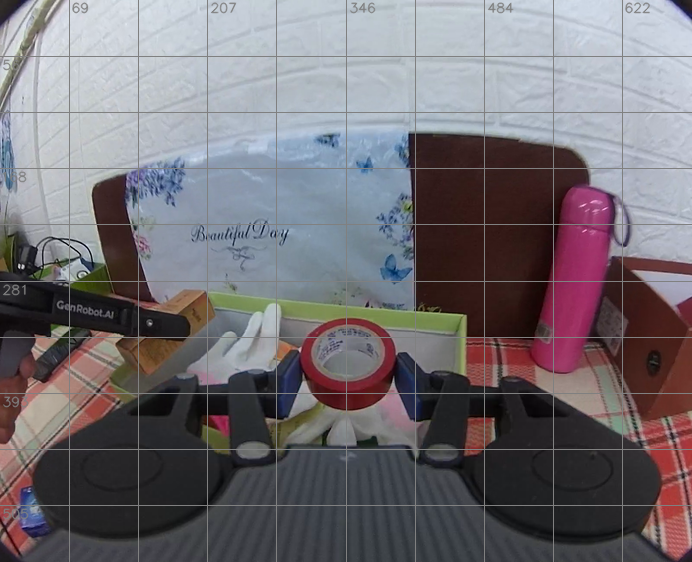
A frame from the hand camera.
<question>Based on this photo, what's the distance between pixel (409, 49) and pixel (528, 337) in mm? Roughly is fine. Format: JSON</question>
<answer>{"result_mm": 384}</answer>
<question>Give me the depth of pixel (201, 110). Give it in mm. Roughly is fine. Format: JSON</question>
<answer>{"result_mm": 393}</answer>
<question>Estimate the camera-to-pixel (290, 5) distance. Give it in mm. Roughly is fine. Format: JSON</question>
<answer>{"result_mm": 299}</answer>
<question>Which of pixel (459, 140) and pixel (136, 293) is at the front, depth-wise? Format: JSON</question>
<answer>{"result": "pixel (459, 140)"}</answer>
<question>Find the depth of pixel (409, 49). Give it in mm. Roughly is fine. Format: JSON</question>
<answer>{"result_mm": 295}</answer>
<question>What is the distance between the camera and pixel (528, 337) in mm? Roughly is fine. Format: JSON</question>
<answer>{"result_mm": 368}</answer>
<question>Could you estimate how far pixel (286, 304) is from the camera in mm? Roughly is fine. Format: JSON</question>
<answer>{"result_mm": 313}</answer>
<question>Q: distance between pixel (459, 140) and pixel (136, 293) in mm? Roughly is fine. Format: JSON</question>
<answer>{"result_mm": 638}</answer>
